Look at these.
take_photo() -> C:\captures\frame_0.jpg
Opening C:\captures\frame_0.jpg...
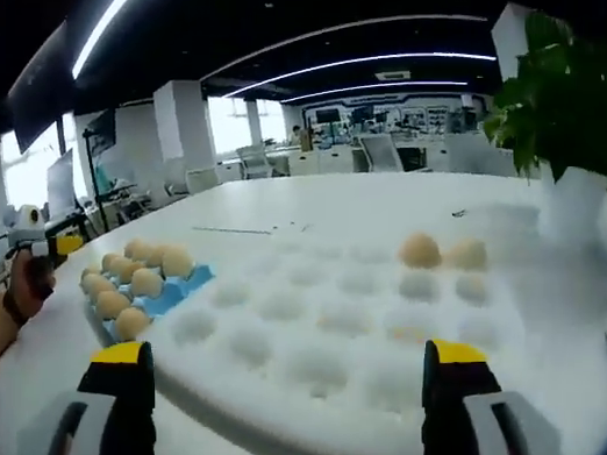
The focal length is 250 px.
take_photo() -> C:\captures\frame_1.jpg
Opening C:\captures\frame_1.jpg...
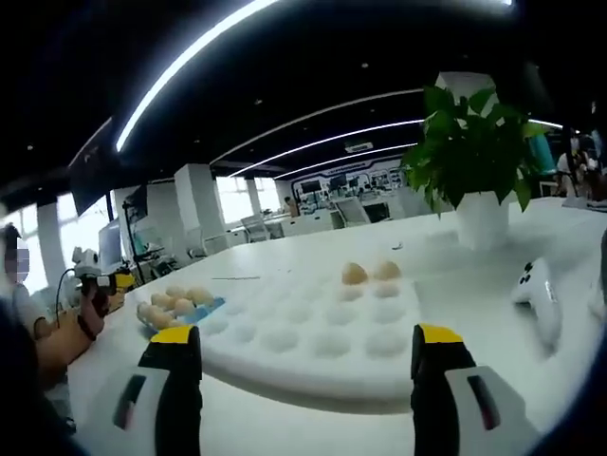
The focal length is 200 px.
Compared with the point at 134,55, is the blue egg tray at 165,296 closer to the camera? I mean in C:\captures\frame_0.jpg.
Yes
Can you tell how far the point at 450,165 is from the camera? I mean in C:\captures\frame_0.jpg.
Around 5.9 ft
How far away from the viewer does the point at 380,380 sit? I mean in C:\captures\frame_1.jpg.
Around 0.4 ft
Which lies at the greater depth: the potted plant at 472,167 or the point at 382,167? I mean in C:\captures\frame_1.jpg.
The point at 382,167
